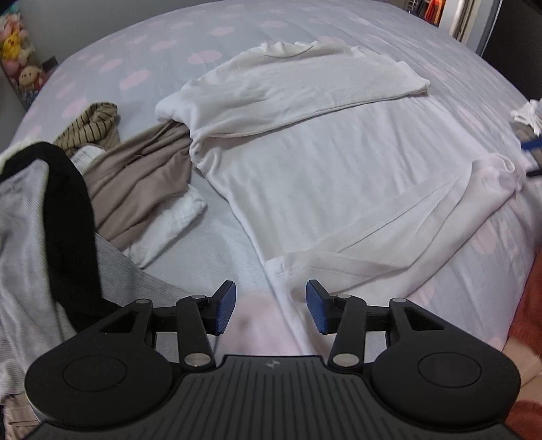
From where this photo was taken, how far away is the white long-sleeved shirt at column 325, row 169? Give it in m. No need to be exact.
Roughly 0.28 metres.
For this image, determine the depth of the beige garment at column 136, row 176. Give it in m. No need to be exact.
Roughly 0.24 metres.
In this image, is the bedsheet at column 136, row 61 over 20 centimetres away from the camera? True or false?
True.
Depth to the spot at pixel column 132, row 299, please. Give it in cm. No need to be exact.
Roughly 20 centimetres.
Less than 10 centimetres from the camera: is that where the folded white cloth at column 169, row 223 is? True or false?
False.
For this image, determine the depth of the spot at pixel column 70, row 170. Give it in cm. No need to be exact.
Roughly 23 centimetres.
